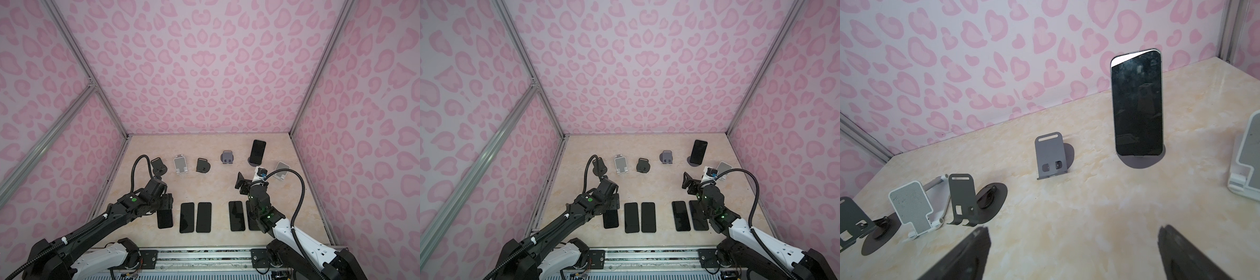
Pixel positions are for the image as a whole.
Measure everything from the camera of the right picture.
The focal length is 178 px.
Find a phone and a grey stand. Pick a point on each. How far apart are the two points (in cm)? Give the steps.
Phone: at (1137, 104), depth ≈ 26.5 cm
Grey stand: at (1049, 154), depth ≈ 35.1 cm
Gap in the image plane ≈ 16.2 cm
Depth gap = 35.1 - 26.5 = 8.6 cm
Distance = √(gap in the image plane² + depth gap²) = √(16.2² + 8.6²) = 18.3 cm
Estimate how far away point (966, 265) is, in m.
0.076
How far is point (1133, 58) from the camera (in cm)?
25.6
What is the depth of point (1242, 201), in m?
0.229
